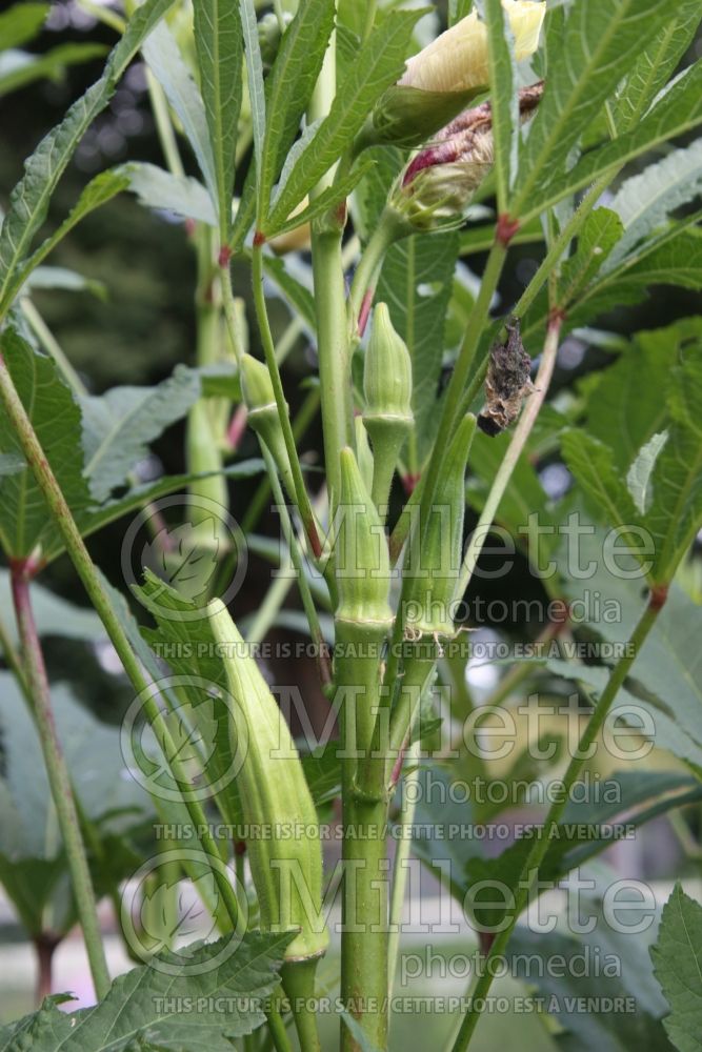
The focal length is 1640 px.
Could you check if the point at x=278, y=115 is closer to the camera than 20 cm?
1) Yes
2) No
2)
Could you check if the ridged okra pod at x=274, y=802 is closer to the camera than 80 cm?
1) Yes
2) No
1)
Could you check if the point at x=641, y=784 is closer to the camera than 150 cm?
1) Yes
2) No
1)
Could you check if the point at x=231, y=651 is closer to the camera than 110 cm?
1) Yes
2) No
1)
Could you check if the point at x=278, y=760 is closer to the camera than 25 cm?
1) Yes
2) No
2)
